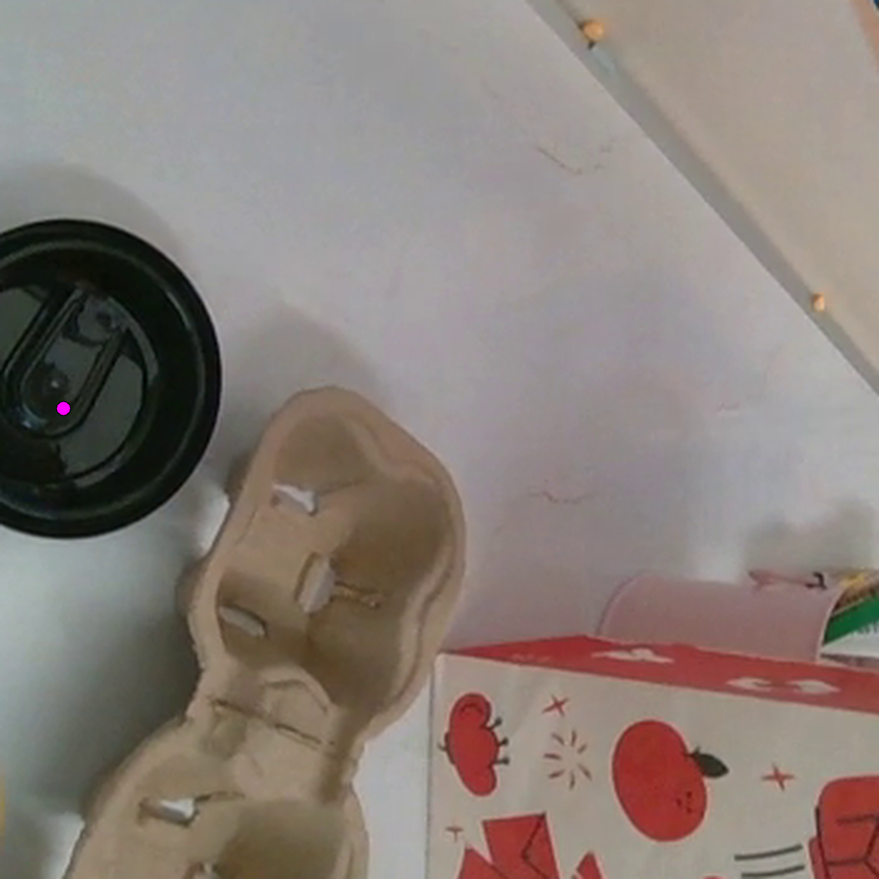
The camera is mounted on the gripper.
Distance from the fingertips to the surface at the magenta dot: twenty-three centimetres.
